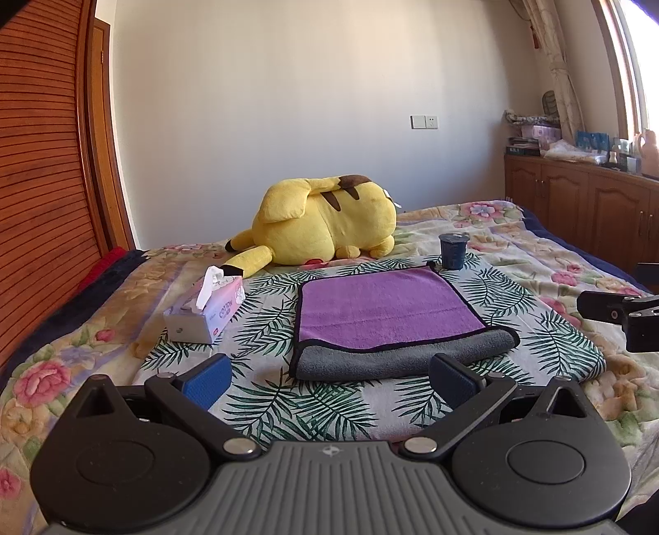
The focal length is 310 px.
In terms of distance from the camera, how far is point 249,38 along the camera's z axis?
124.1 centimetres

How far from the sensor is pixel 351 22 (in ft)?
4.085

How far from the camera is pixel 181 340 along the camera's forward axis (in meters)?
0.440

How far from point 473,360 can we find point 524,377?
0.226 ft

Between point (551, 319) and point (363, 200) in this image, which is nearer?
point (551, 319)

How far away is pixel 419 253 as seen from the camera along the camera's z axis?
0.752m

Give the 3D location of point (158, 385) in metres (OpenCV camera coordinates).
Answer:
(-0.056, 0.033, 0.084)

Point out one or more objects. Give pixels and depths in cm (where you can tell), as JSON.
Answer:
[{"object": "yellow plush toy", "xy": [325, 222], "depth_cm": 74.0}, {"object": "dark blue cup", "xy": [453, 251], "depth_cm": 58.3}, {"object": "pink tissue box", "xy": [206, 309], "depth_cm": 42.7}, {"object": "slatted wardrobe", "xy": [41, 165]}, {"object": "purple towel", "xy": [383, 309], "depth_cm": 47.9}]

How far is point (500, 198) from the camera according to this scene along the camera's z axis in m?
1.724

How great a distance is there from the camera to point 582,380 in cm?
27.1

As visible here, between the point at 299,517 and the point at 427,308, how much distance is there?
1.470 feet

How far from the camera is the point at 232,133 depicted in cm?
147.5

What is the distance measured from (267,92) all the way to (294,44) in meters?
0.330

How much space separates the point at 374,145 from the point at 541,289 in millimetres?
1330

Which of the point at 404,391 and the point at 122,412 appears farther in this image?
the point at 404,391

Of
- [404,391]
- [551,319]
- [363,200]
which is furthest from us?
[363,200]

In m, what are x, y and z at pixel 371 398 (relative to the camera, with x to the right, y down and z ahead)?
(0.042, 0.121, 0.310)

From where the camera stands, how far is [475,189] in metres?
1.700
